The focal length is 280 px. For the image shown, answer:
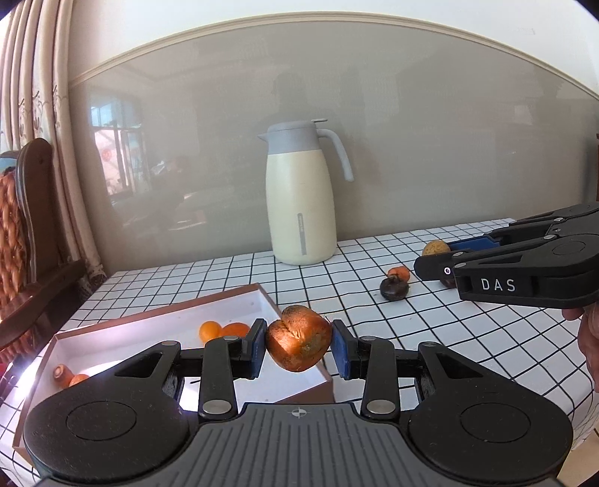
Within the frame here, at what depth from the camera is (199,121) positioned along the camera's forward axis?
1.818 feet

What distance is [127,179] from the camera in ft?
1.900

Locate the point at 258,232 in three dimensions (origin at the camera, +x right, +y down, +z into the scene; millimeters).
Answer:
(-96, -62, 658)

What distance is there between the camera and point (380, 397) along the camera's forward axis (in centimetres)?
6.6

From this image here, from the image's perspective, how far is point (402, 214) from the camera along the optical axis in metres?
0.671

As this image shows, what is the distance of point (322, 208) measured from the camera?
52.0 cm

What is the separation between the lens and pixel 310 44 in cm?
50.7

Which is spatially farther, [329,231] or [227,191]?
[227,191]

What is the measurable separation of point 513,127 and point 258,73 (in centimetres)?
75.0

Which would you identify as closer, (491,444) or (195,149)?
(491,444)

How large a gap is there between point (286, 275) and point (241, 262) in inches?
5.23

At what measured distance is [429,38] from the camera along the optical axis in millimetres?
502

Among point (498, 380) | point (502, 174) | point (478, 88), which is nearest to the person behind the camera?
point (498, 380)

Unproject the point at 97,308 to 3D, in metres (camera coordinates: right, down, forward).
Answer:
(-0.405, 0.099, 0.450)

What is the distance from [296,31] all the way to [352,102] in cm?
22.2

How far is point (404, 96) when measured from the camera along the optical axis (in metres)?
0.566

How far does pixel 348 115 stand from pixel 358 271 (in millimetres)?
362

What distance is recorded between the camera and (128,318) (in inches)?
13.07

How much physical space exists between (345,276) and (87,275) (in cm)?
66.7

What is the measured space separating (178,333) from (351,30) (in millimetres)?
728

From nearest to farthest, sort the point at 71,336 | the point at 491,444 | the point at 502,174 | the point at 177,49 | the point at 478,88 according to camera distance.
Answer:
the point at 491,444, the point at 71,336, the point at 177,49, the point at 478,88, the point at 502,174

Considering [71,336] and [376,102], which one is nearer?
[71,336]

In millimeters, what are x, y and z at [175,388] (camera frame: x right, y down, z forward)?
(-41, 43, 79)
